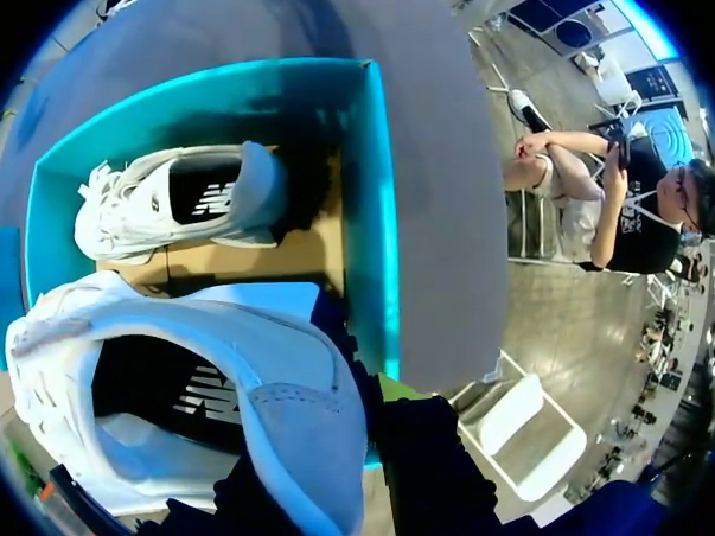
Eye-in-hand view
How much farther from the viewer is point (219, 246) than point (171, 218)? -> 9.9 cm
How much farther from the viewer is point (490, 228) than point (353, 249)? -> 9.2 cm
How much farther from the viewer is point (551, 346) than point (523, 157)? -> 69.5 cm
